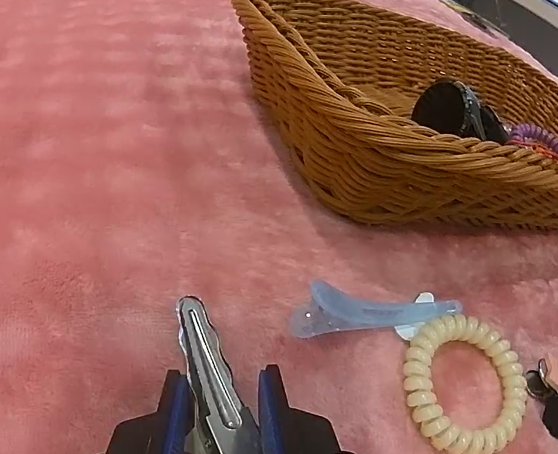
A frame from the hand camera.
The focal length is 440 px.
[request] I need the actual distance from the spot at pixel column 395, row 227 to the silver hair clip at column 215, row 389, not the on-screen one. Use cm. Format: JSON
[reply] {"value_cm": 12.1}
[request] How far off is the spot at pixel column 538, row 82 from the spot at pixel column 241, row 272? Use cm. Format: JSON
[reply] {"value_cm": 34.1}
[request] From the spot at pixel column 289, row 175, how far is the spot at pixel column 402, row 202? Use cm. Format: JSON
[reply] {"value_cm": 5.5}
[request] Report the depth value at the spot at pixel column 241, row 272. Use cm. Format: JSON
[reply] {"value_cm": 15.4}
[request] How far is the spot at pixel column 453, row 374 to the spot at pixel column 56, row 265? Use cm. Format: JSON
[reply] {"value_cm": 14.6}
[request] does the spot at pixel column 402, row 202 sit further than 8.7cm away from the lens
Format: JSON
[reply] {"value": true}
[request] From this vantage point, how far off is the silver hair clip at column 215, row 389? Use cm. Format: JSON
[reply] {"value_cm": 11.3}
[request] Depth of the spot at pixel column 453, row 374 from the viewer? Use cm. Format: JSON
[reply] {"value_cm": 14.8}
